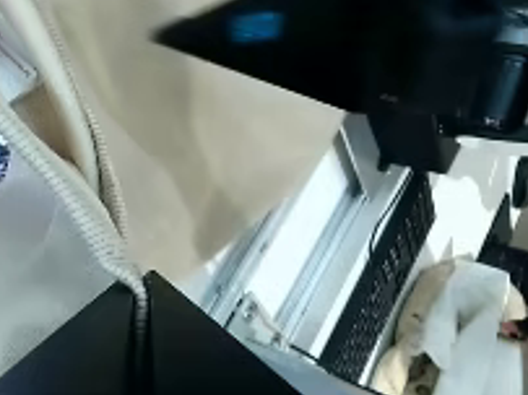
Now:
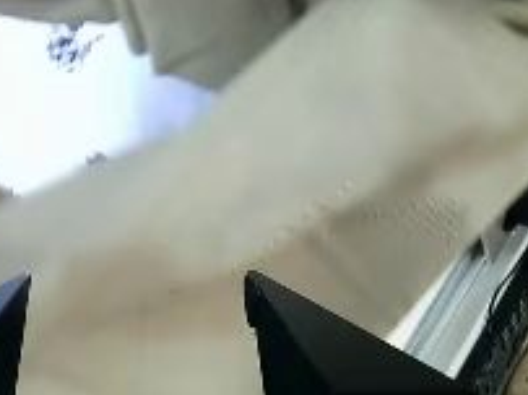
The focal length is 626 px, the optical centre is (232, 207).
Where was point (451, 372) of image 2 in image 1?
[338, 301]
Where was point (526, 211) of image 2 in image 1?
[398, 152]
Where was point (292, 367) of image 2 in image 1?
on the gripper
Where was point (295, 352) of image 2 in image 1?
on the gripper
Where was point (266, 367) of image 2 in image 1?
on the gripper
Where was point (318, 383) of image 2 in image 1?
on the gripper
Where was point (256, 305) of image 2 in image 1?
on the gripper
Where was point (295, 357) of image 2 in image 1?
on the gripper
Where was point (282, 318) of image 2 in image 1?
on the gripper
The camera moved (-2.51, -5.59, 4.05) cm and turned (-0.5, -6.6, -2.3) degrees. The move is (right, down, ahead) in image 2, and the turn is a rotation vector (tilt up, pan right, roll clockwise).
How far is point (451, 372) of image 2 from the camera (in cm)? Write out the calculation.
Same point in image 1: (338, 301)
Lens distortion: small
Corrected for the turn = (338, 301) rotated by (0.5, 6.6, 2.3) degrees = (410, 304)
Disparity in y = 304 - 372 = -68 px
Pixels from centre = 304 - 207 = 97 px
Depth = (focal length * move down - pixels from centre * move ahead) / disparity = (626 * (-5.59) - 97 * 4.05) / (-68) = (-3499.34 - 392.85) / (-68) = -3892.19 / (-68) = 57.2 cm
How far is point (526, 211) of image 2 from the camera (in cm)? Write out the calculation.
Same point in image 1: (398, 152)
Lens distortion: small
Corrected for the turn = (398, 152) rotated by (0.5, 6.6, 2.3) degrees = (480, 153)
Disparity in y = 153 - 211 = -58 px
Pixels from centre = 153 - 207 = -54 px
Depth = (focal length * move down - pixels from centre * move ahead) / disparity = (626 * (-5.59) - (-54) * 4.05) / (-58) = (-3499.34 - (-218.7)) / (-58) = -3280.64 / (-58) = 56.6 cm
